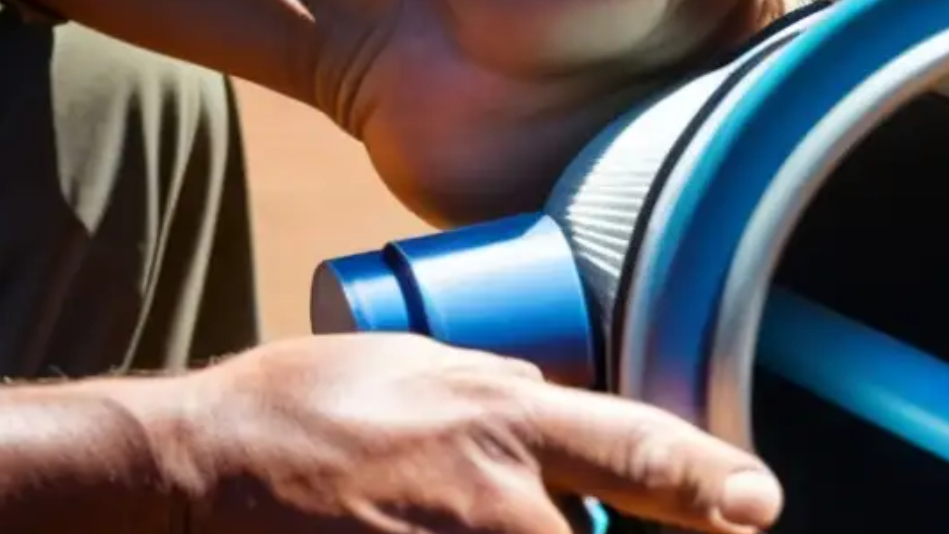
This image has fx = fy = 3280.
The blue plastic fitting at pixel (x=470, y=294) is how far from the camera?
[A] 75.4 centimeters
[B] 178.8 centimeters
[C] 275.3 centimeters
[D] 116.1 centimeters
[A]
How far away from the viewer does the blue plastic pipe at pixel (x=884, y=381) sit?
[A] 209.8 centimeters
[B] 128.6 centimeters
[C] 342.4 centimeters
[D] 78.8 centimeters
[D]
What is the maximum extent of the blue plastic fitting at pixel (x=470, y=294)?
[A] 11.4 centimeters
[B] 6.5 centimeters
[B]
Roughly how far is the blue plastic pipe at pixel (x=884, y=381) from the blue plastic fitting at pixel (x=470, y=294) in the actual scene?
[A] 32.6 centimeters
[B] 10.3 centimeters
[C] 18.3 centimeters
[B]
